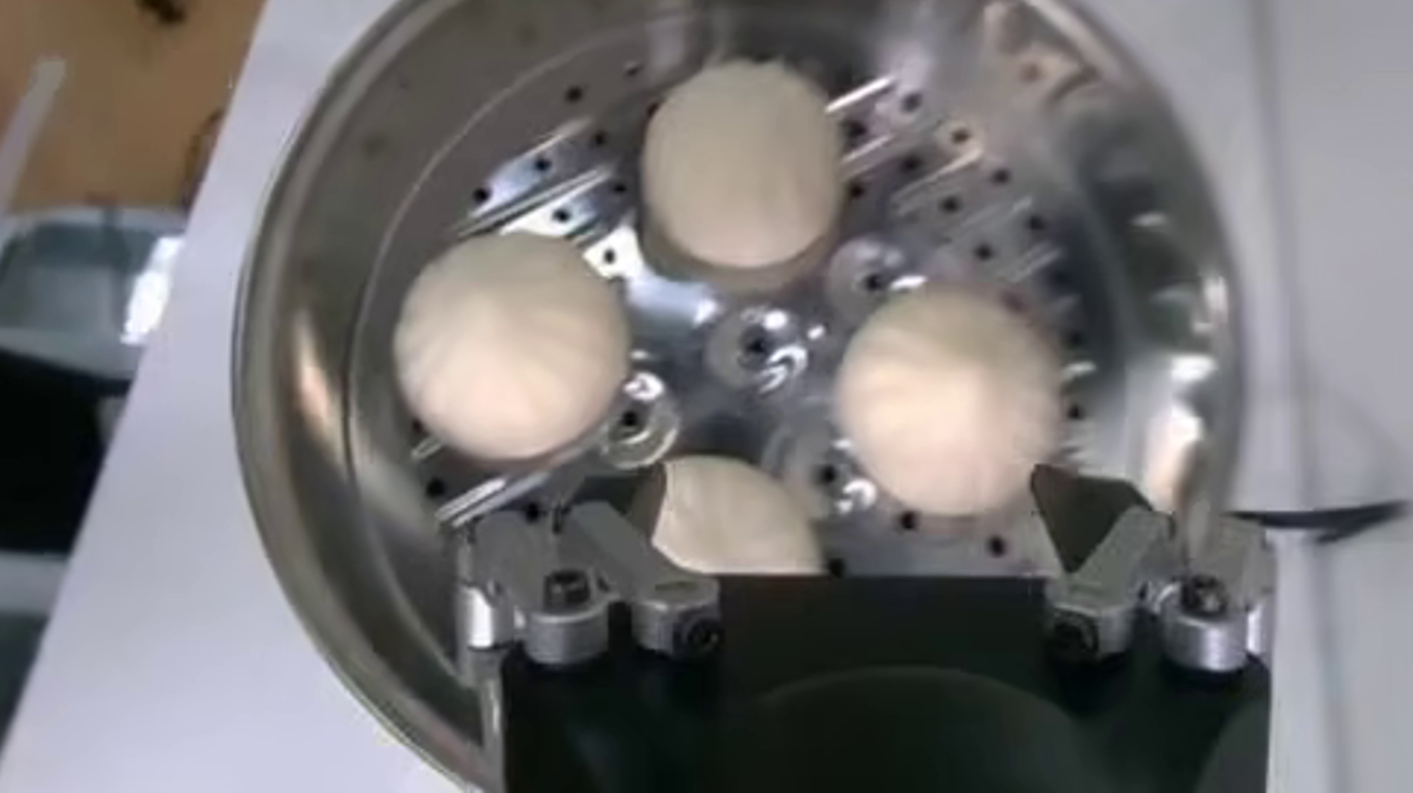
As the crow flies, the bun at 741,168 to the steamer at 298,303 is 15 centimeters.
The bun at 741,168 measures 7 centimeters across.
